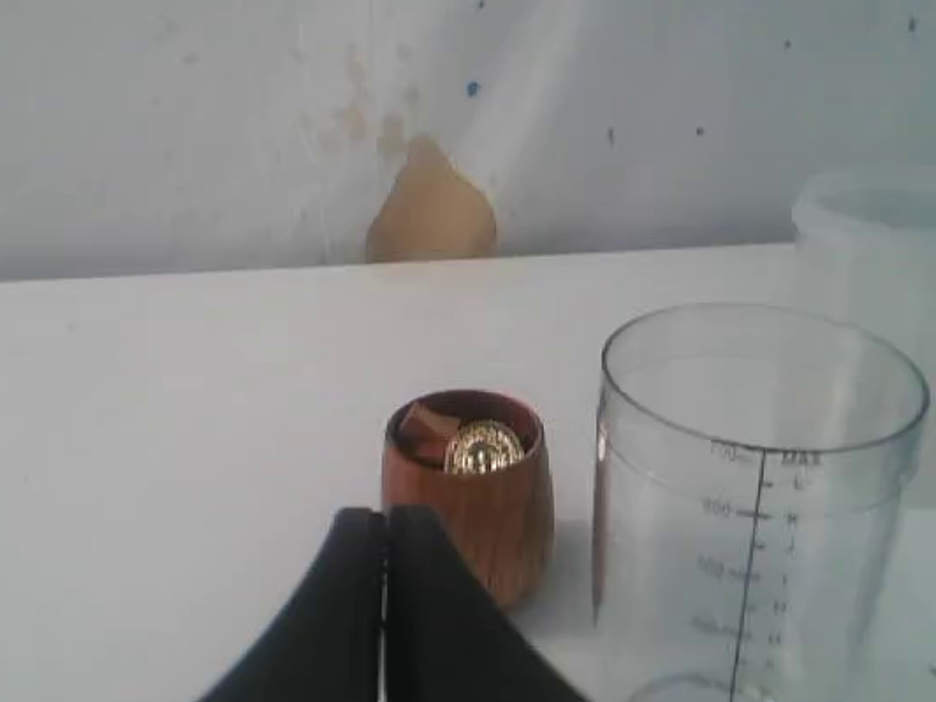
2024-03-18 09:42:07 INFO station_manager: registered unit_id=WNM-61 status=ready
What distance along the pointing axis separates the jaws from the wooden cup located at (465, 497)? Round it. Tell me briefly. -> Close to 0.19 m.
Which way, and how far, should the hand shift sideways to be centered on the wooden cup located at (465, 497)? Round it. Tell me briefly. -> That's 0.04 m to the right.
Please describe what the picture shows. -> A dark gripper points towards a reddish-brown cup holding a gold-coloured item, with a clear graduated container and a pale translucent container to the right on a white surface.
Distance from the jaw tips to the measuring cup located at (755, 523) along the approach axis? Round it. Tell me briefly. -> I'd say 0.10 m.
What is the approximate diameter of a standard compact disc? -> About 12 centimetres
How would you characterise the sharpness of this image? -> Soft and slightly blurry
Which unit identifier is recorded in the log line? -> The unit identifier recorded in the log line is WNM-61.
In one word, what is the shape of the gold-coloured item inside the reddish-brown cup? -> Round
